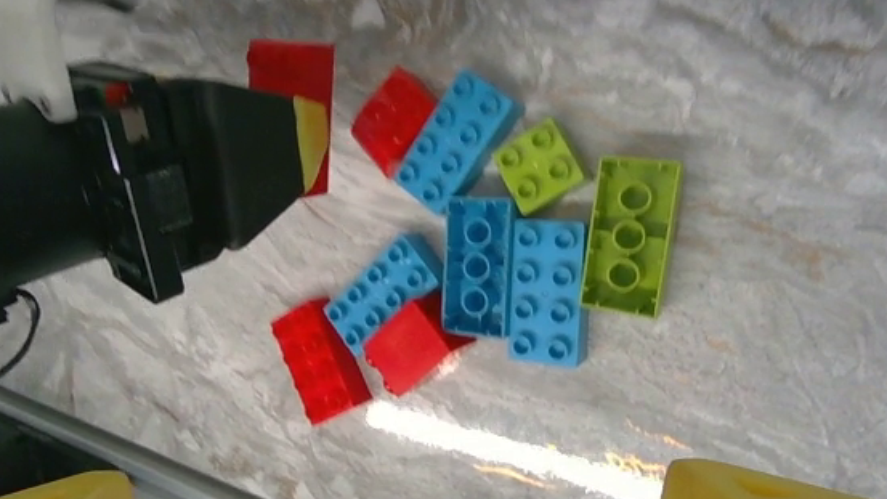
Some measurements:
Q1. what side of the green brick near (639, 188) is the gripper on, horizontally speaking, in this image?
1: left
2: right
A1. 1: left

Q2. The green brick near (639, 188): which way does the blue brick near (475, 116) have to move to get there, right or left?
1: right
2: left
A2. 1: right

